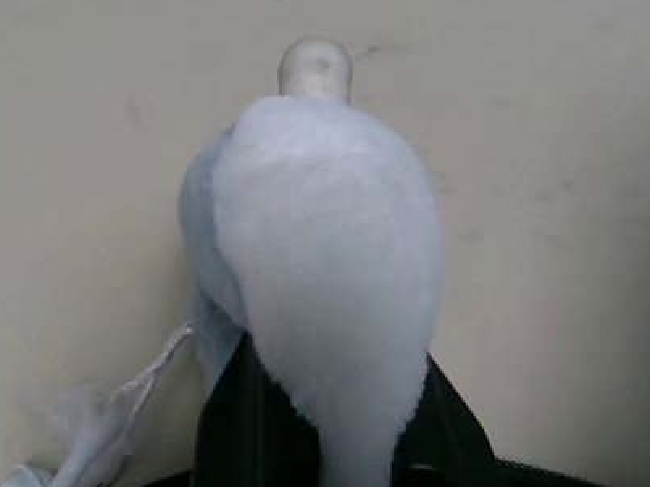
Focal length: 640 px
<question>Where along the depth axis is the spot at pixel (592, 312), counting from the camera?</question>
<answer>19.6 cm</answer>
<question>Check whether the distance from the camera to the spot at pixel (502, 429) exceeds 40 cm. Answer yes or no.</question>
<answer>no</answer>
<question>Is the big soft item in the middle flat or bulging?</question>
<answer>It is bulging and rounded.</answer>
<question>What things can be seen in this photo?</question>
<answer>There is a pale fluffy item, a rounded silvery-grey knob, a thin twisted cord and black gripper parts.</answer>
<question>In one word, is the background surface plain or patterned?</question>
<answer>Plain</answer>
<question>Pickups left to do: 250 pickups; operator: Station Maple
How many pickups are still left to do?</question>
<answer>250 pickups</answer>
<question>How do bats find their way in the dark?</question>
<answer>Many bats make high-pitched sounds and listen for the echoes.</answer>
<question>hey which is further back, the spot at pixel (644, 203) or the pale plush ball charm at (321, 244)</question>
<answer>the spot at pixel (644, 203)</answer>
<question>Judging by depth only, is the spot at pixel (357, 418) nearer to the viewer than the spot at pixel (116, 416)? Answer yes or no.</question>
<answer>yes</answer>
